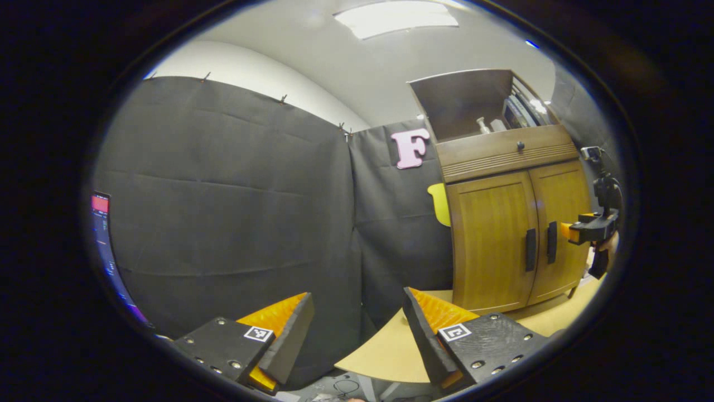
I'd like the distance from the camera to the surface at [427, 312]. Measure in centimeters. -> 9.4 cm
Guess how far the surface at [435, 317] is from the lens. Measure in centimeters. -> 8.5 cm
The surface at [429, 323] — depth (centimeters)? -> 8.1 cm
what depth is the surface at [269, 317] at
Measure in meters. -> 0.084 m
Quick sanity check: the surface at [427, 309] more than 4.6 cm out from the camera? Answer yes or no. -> Yes
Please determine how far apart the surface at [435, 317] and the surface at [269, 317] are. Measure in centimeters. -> 10.8 cm
